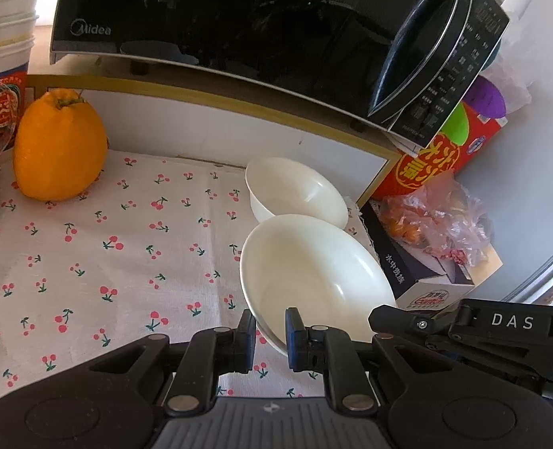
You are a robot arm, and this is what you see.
What's the distance to the large orange at (x=59, y=143) from the camera position? -> 6.9 inches from the camera.
What's the distance to the spot at (x=92, y=56) from the camera position? -> 10.5 inches from the camera.
What's the distance to the smaller white bowl at (x=296, y=190) from the camera position? -> 13.3 inches from the camera.
What's the distance to the black microwave at (x=232, y=33) from the camera position? -> 8.6 inches from the camera.
What's the distance to the spot at (x=480, y=34) from the camera position? -> 9.1 inches from the camera.
